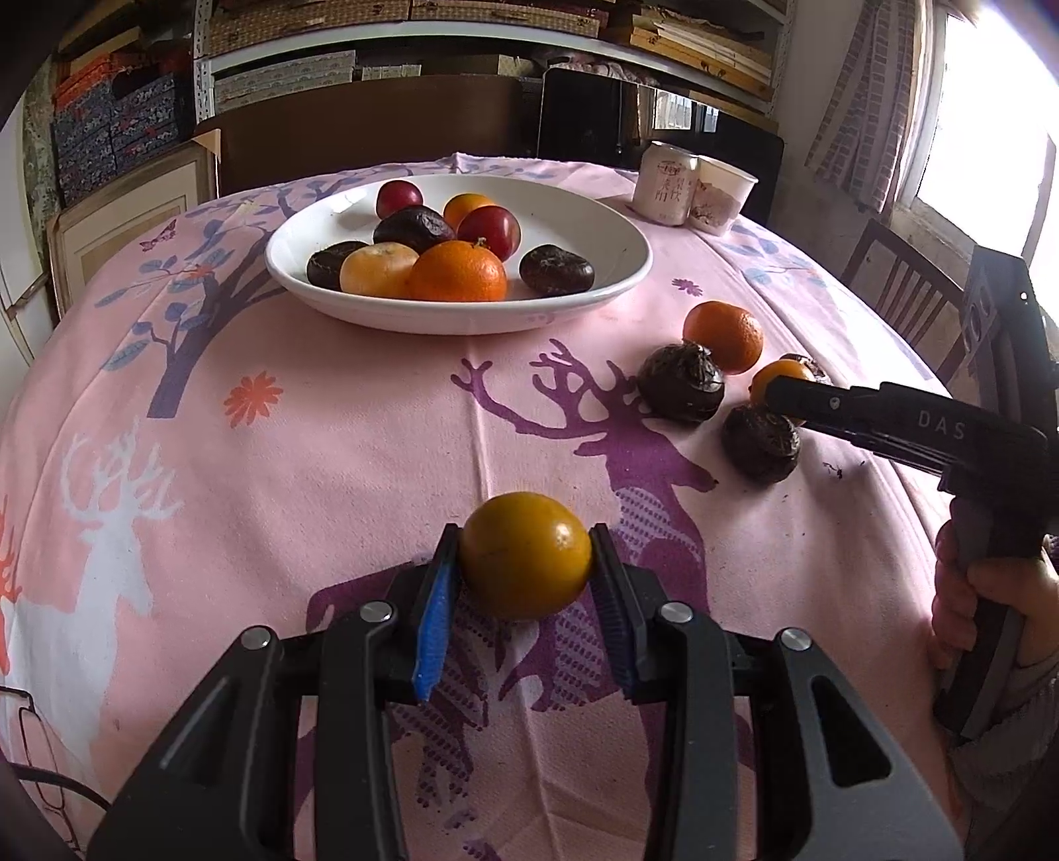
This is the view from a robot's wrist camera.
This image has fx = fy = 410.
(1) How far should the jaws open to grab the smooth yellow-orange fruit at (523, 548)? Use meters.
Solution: roughly 0.035 m
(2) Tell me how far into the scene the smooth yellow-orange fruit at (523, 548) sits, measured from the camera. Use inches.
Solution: roughly 3.9 in
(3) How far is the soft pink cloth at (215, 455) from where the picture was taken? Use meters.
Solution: roughly 0.138 m
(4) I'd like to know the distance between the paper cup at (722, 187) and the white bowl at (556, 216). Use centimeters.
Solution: roughly 20.7 cm
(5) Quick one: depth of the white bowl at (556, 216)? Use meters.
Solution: roughly 0.312 m
